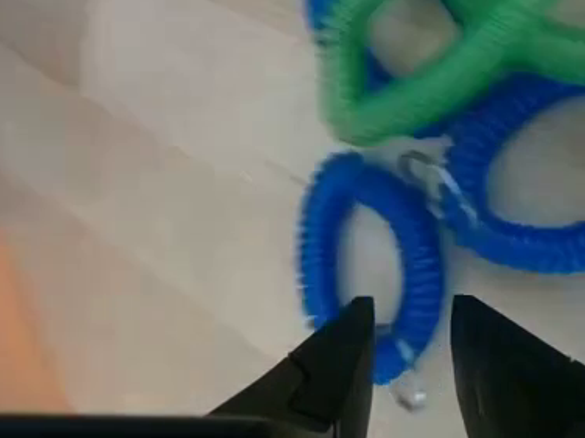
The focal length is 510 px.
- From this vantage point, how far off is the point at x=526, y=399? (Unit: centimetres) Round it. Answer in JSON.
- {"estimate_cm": 6}
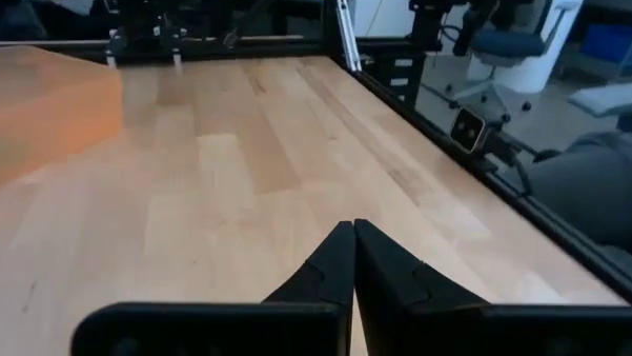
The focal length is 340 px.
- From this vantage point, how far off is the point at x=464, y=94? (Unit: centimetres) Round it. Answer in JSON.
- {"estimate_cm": 247}
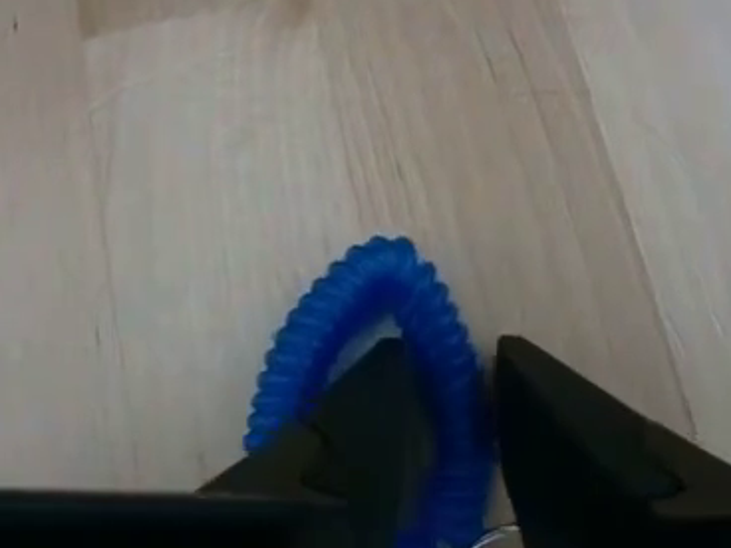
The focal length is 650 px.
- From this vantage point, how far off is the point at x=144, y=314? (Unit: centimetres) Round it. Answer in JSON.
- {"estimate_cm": 10}
